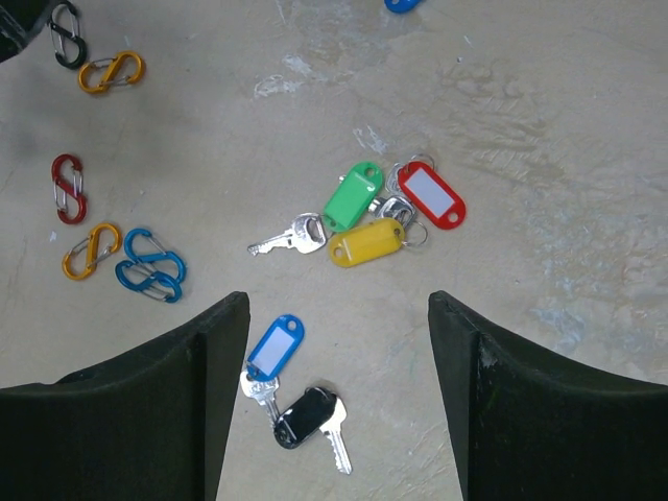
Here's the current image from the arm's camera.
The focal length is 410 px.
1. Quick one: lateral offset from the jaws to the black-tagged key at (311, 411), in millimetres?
left: 17 mm
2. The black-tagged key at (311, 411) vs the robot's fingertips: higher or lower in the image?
lower
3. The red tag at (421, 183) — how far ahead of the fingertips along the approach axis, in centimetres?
about 11.0 cm
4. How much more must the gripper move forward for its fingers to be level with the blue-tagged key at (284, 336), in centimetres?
about 4.4 cm
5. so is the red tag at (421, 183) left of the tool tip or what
no
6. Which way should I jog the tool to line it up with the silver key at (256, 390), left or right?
left
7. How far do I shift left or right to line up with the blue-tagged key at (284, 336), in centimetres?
left: 3.5 cm
